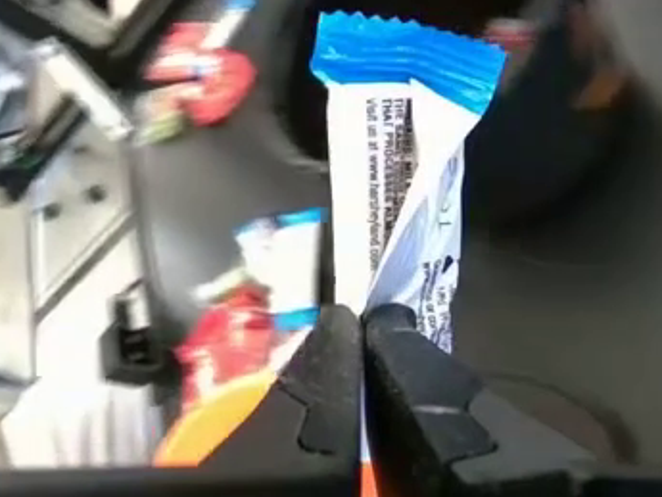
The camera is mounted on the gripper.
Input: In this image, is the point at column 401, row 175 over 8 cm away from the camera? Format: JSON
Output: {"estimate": true}
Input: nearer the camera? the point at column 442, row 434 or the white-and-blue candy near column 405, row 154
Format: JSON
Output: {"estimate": "point at column 442, row 434"}
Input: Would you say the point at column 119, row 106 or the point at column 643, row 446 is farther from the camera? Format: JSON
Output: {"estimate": "point at column 119, row 106"}
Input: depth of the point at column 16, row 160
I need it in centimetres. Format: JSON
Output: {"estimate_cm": 90.0}
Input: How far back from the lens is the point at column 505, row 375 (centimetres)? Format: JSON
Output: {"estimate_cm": 34.9}
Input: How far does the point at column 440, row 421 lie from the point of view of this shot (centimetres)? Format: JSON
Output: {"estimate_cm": 6.6}
